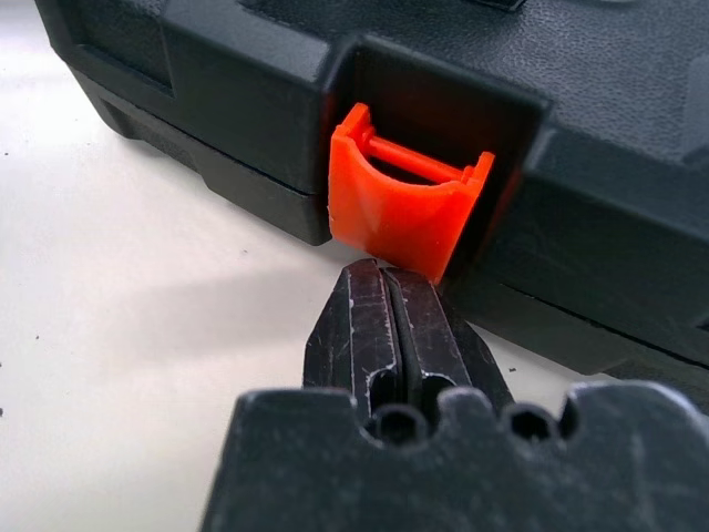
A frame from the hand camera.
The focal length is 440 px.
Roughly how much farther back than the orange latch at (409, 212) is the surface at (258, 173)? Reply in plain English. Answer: The gap is 2.2 cm.
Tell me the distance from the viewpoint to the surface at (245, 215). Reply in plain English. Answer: The camera is 12.4 cm from the surface at (245, 215).
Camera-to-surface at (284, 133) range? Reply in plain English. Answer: It's 7.8 cm away.
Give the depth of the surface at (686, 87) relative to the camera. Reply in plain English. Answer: The surface at (686, 87) sits about 6.9 cm away.
